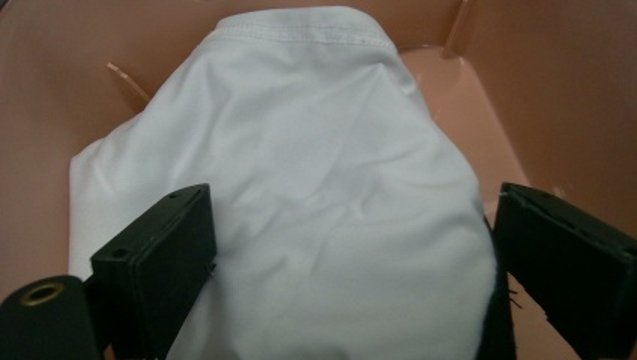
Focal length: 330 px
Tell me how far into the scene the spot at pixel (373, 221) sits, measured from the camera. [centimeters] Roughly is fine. roughly 8 centimeters
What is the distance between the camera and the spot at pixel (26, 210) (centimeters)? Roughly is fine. roughly 10 centimeters
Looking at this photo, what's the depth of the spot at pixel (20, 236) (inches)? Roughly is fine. roughly 4 inches
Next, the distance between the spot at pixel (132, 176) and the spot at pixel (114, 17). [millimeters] roughly 76 millimeters
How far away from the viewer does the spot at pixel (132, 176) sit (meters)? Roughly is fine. roughly 0.09 meters
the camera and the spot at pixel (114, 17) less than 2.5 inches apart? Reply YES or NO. NO
